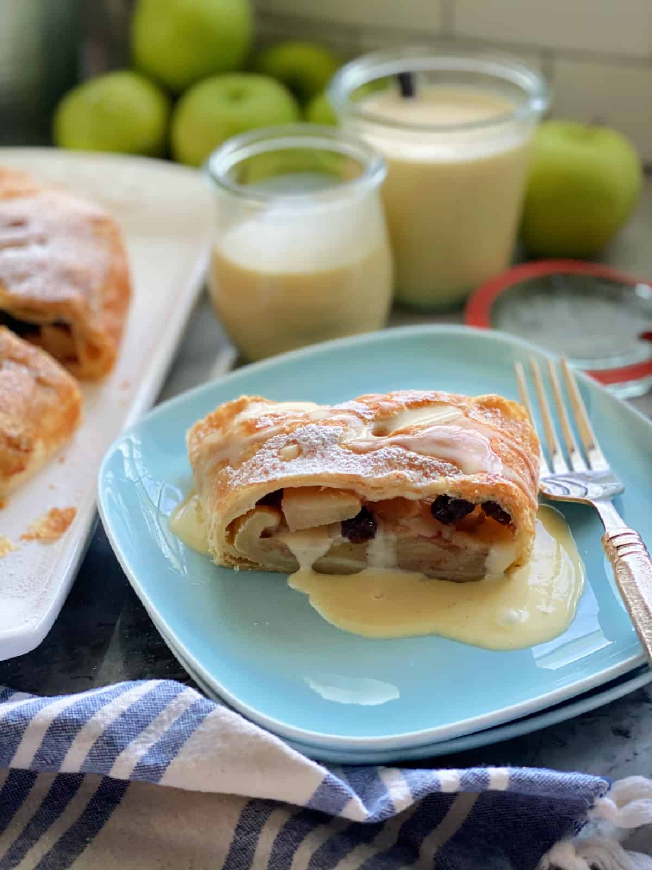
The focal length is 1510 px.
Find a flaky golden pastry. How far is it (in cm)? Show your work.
Location: (368, 485)
Edges: (195, 482), (537, 485)
Size in the image = sqrt((537 - 195)**2 + (485 - 482)**2) = 342 px
Actual size ~ 11.0 cm
Distance = focal length * actual size / size in the image = 1510 * 11.0 / 342 = 48.6 cm
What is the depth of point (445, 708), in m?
0.441
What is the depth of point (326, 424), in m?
0.489
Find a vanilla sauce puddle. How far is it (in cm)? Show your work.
Location: (441, 601)
Edges: (173, 532), (576, 604)
Size in the image = sqrt((576 - 173)**2 + (604 - 532)**2) = 409 px
Actual size ~ 12.9 cm
Distance = focal length * actual size / size in the image = 1510 * 12.9 / 409 = 47.6 cm
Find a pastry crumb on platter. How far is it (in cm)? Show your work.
Location: (50, 524)
Edges: (21, 539), (76, 510)
Size in the image = sqrt((76 - 21)**2 + (539 - 510)**2) = 62 px
Actual size ~ 2.2 cm
Distance = focal length * actual size / size in the image = 1510 * 2.2 / 62 = 53.6 cm
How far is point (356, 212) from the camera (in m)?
0.598
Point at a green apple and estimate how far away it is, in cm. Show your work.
Location: (578, 190)
Edges: (552, 256), (602, 127)
Size in the image = sqrt((602 - 552)**2 + (256 - 127)**2) = 138 px
Actual size ~ 6.2 cm
Distance = focal length * actual size / size in the image = 1510 * 6.2 / 138 = 67.8 cm
